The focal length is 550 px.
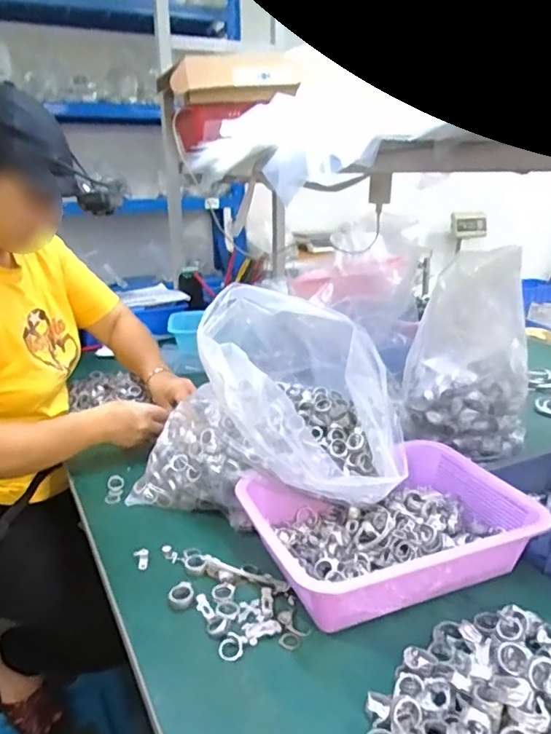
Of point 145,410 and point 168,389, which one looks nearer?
point 145,410

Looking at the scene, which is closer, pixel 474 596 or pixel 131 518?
pixel 474 596

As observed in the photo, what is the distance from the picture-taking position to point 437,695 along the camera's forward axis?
17.74 inches

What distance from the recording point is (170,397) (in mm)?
937

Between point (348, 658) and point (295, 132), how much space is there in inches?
33.52

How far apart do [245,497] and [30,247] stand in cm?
58.2

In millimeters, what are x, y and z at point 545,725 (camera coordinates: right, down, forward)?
(196, 261, 403)

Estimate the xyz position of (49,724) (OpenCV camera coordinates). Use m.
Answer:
(-0.418, 0.662, 1.026)

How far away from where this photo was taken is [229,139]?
1.08m

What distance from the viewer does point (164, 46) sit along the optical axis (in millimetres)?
1379

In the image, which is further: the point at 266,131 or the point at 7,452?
the point at 266,131

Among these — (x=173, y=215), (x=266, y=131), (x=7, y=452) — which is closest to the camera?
(x=7, y=452)

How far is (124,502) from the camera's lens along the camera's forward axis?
2.470 feet

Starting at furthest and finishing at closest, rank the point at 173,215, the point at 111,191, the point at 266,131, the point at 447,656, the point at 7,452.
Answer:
1. the point at 173,215
2. the point at 266,131
3. the point at 111,191
4. the point at 7,452
5. the point at 447,656

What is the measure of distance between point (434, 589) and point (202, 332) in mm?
389

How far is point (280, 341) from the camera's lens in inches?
47.23

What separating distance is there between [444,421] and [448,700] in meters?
0.40

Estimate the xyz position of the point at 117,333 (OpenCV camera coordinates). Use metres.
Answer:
(-0.312, -0.066, 1.096)

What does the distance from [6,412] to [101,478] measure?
0.648ft

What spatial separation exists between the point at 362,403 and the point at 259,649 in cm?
27.2

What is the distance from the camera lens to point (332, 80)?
0.97 metres

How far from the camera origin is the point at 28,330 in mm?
912

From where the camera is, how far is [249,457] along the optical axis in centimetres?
66.0
